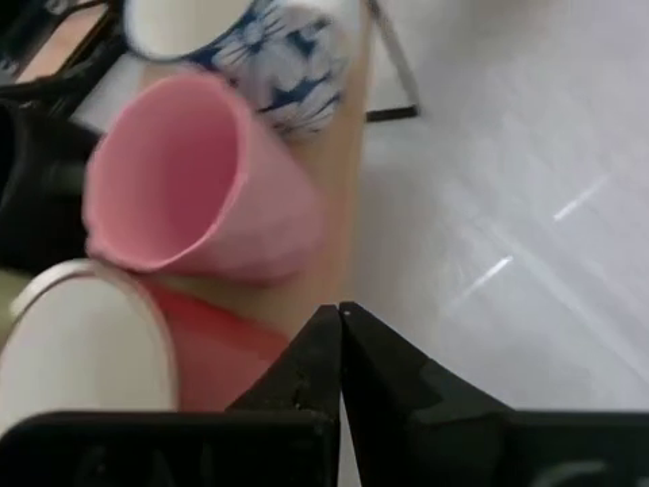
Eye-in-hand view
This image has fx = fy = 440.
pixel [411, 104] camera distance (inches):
16.1
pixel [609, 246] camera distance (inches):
12.7
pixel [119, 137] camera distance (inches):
7.6
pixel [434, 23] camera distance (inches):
16.5
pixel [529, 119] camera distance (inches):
14.4
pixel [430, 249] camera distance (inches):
14.6
